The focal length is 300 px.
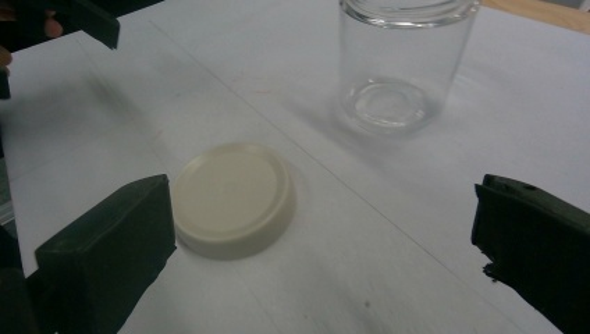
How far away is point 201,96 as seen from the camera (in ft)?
0.973

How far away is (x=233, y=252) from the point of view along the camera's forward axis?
17.9cm

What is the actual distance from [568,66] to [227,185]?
0.317 metres

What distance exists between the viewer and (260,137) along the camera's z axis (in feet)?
0.825

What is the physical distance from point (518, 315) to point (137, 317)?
0.203m

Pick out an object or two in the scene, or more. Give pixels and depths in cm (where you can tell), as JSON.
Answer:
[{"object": "jar", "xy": [400, 63]}, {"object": "lid", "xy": [231, 199], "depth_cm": 19.1}]

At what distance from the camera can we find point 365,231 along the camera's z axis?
0.619 feet

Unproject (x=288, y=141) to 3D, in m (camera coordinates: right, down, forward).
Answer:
(-0.005, -0.021, 0.245)

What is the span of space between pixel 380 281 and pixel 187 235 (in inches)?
4.52

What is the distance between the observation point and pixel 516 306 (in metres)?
0.154

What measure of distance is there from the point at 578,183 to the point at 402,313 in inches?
5.85

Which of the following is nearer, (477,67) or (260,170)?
(260,170)

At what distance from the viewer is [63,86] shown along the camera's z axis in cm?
33.2

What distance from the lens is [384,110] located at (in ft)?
0.801

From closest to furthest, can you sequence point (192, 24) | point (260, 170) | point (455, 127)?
point (260, 170)
point (455, 127)
point (192, 24)

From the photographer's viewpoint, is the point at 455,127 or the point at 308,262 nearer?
the point at 308,262

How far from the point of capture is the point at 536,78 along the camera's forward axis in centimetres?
26.4

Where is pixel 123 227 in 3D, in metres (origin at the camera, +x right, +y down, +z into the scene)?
(-0.037, 0.013, 0.065)
